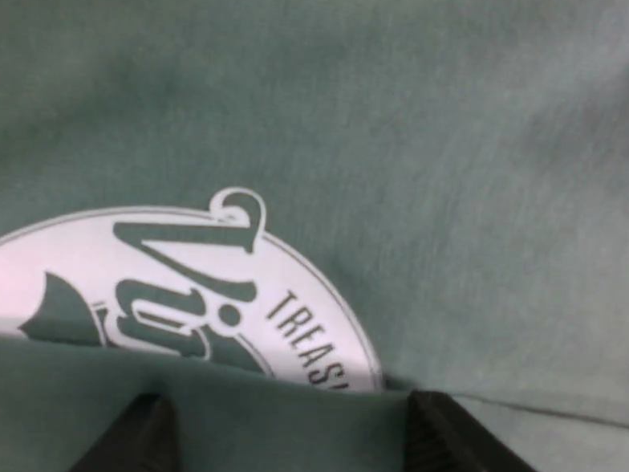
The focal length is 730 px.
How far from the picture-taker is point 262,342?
0.382 feet

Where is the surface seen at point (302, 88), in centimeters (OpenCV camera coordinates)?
(-0.2, -2.2, 10.7)

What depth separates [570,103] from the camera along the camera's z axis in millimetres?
113

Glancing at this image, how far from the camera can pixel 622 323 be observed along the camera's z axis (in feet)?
0.407

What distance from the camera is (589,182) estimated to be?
0.118 m

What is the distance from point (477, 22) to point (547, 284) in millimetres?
43

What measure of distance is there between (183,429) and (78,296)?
0.027 meters

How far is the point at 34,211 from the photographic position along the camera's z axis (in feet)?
0.347

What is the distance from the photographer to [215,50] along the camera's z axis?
105 mm

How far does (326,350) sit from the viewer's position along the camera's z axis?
0.389 feet

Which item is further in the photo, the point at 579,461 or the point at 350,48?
the point at 579,461

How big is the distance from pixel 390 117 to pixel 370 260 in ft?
0.074

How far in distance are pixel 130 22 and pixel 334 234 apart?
0.142 ft

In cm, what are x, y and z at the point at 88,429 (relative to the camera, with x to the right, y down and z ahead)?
(-3.6, 3.1, 11.3)

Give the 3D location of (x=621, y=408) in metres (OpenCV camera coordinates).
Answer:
(0.052, 0.030, 0.128)

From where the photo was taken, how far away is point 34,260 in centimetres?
10.7

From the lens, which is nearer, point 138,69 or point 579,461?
point 138,69

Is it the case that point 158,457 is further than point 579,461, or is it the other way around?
point 579,461

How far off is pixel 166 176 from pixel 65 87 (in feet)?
0.062

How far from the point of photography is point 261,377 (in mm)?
116

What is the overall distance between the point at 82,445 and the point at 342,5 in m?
0.079
